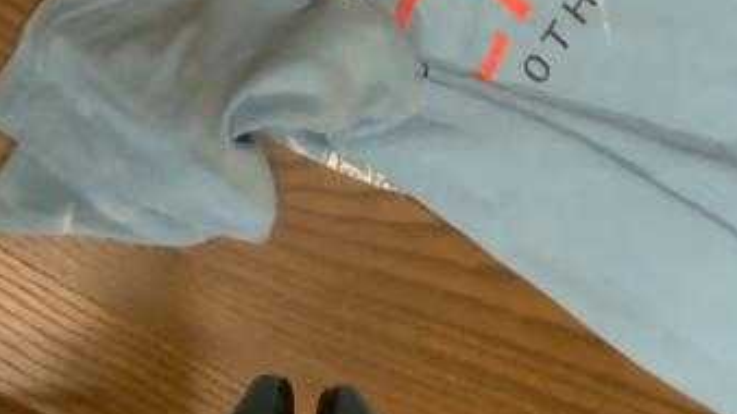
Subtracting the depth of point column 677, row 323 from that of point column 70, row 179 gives -11 cm.
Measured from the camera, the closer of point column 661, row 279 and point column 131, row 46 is point column 131, row 46.
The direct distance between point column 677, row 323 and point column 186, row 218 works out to 27 cm.
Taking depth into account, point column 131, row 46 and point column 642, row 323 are 29 cm apart.
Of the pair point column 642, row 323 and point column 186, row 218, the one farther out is point column 642, row 323.
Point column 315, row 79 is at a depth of 30 cm.
